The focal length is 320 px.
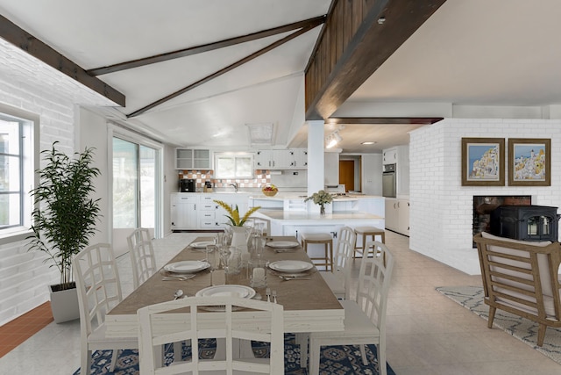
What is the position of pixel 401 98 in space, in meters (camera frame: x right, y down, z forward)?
(1.85, -1.36, 4.93)

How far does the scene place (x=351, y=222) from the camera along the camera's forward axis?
4.61 m

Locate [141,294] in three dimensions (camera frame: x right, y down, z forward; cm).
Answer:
(-68, 52, 156)

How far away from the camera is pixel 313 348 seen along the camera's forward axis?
1689 millimetres

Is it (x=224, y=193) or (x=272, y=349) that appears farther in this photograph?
(x=224, y=193)

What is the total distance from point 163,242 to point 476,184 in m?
5.76

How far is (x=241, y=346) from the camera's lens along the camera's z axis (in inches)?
73.3

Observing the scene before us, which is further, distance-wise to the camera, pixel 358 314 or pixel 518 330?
pixel 518 330

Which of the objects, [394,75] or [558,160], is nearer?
[394,75]

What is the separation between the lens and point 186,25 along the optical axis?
2439 mm

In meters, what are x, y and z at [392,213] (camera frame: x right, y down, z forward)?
(2.78, 0.66, 8.00)

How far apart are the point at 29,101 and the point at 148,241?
6.33 ft

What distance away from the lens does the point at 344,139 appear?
22.4 ft

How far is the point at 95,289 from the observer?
1867 mm

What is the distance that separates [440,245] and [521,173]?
162 cm

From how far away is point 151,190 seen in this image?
7.00 meters

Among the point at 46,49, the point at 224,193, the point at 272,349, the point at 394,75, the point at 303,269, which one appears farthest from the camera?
the point at 224,193

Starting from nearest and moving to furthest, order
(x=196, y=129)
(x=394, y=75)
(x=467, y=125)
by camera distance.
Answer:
(x=394, y=75) → (x=467, y=125) → (x=196, y=129)

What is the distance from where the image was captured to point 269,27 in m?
2.83

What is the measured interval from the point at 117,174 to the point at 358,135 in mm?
4408

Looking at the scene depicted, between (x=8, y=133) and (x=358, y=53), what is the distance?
3300 millimetres

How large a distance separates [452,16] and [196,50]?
214cm

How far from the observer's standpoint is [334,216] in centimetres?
473
